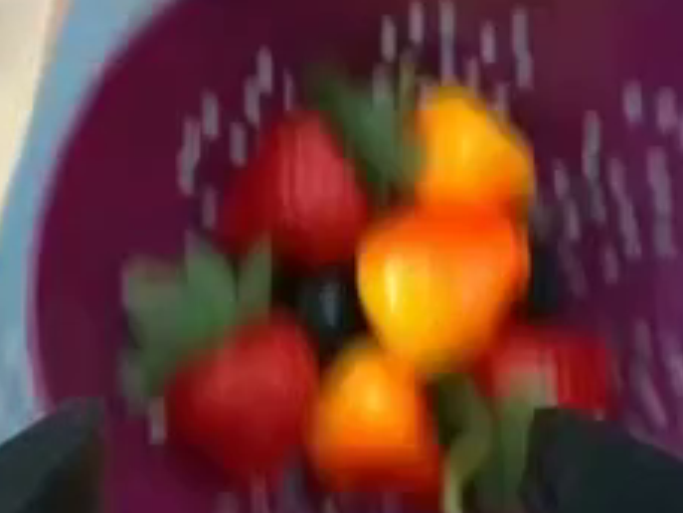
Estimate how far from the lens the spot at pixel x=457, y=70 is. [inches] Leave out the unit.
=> 8.4
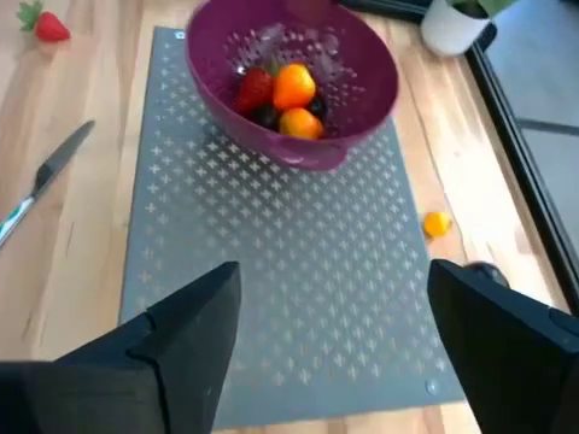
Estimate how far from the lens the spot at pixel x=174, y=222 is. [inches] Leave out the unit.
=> 10.6
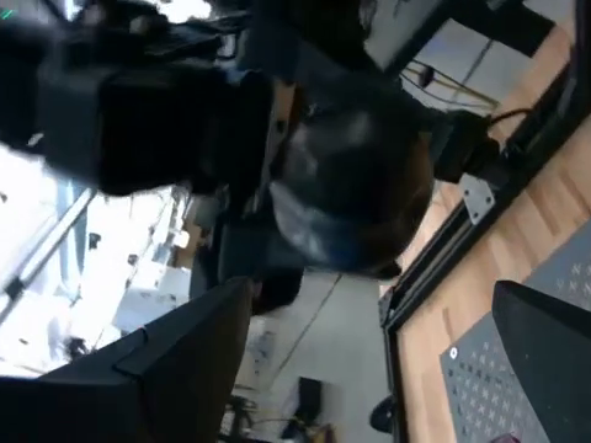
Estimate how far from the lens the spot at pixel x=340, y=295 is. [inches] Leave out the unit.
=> 153.9
